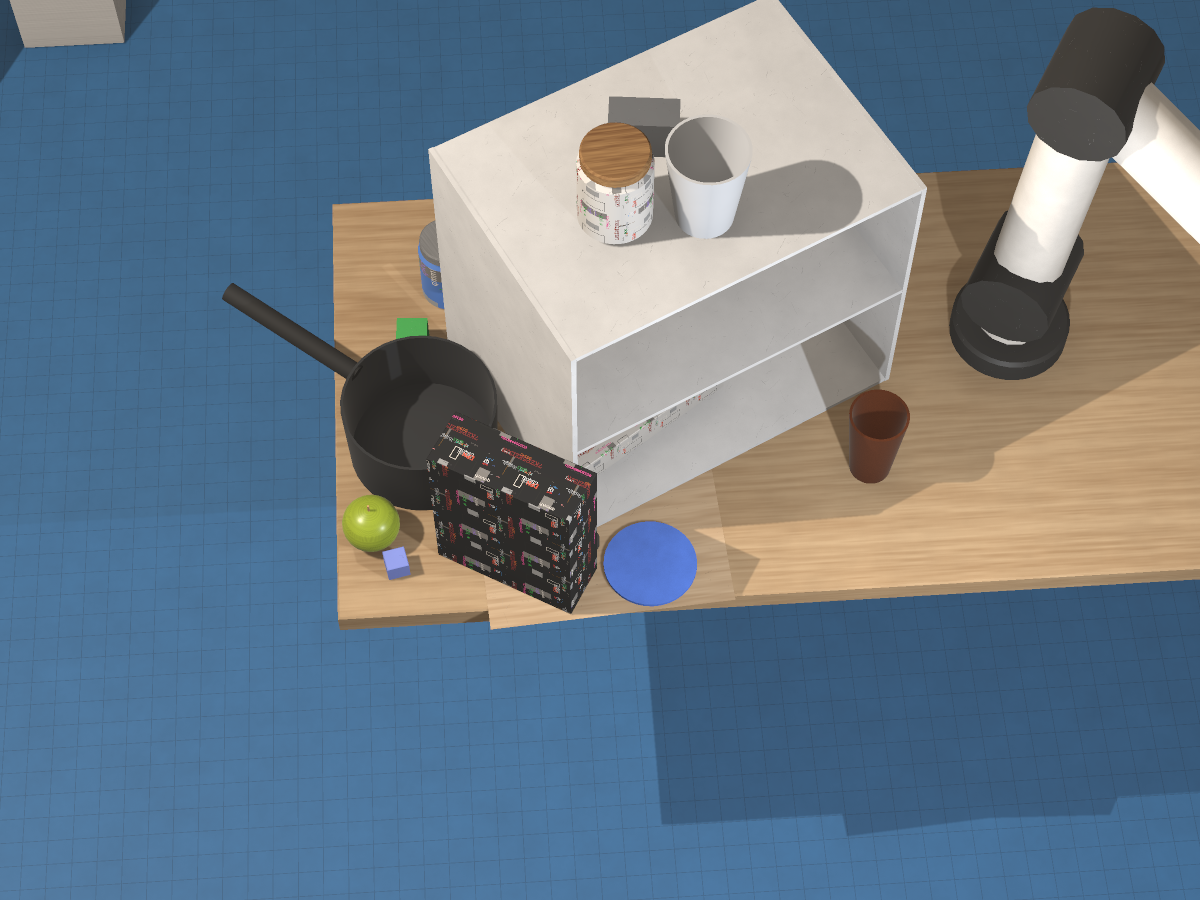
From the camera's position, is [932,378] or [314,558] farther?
[314,558]

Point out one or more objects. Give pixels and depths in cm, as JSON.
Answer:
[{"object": "cube", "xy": [396, 563], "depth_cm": 258.2}, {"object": "jar", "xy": [615, 183], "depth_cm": 228.5}]

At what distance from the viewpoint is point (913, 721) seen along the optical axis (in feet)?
10.512

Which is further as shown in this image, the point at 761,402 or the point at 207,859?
the point at 207,859

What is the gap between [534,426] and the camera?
2.556 m

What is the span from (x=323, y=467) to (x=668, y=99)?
1.159 m

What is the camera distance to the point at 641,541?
103.05 inches

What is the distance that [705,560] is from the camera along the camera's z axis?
8.565 ft

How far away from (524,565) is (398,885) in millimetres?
733

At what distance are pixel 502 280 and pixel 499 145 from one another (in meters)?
0.143

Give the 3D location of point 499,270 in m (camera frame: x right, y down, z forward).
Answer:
(-0.100, -0.179, 2.394)

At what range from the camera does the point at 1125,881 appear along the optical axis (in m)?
3.093

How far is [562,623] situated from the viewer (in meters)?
3.276

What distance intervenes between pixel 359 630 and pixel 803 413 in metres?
0.848

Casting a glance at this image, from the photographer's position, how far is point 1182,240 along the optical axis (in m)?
2.821

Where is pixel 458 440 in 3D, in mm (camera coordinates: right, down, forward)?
(-144, -10, 2441)

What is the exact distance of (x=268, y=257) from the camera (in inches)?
140.78
